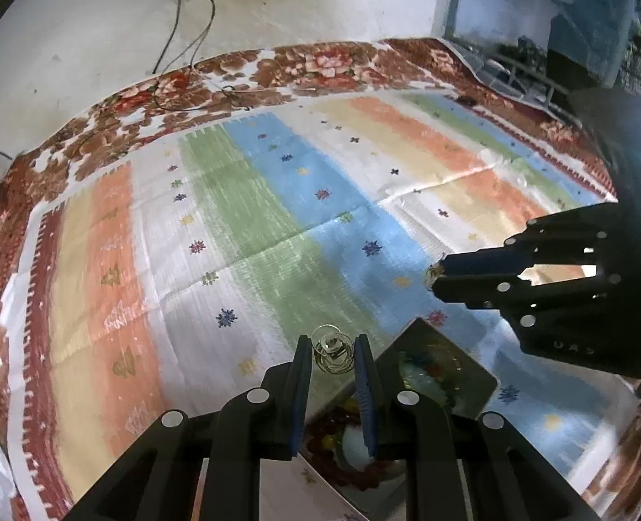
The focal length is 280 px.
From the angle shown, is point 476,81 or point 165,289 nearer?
point 165,289

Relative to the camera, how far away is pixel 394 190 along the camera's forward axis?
422mm

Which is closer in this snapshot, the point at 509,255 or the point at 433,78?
the point at 509,255

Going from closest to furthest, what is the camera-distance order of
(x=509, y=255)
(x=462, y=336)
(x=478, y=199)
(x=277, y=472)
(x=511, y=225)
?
(x=509, y=255)
(x=277, y=472)
(x=462, y=336)
(x=511, y=225)
(x=478, y=199)

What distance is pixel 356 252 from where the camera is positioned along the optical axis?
1.128 ft

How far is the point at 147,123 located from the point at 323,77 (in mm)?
560

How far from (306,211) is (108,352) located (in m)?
0.32

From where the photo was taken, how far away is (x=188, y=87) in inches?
27.93

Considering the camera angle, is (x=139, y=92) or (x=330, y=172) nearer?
(x=330, y=172)

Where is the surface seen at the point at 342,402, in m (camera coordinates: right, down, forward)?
(0.019, 0.126, 0.226)

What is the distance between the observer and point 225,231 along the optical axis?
363 mm

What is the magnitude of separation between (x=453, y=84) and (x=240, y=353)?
1.19 meters

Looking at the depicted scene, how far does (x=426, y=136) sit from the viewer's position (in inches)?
22.02

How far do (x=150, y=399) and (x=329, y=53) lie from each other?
1066 millimetres

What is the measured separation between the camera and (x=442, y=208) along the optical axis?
1.318 feet

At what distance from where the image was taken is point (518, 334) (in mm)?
99

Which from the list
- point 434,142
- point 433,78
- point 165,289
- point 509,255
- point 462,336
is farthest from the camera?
point 433,78

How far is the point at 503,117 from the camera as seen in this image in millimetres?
730

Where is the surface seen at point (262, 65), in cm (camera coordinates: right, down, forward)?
(-20.1, -65.4, 76.0)

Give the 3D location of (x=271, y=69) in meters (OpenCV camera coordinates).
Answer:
(-0.167, -0.629, 0.759)

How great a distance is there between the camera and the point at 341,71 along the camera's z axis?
31.86 inches

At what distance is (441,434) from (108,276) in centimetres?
41.7

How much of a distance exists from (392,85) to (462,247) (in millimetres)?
735
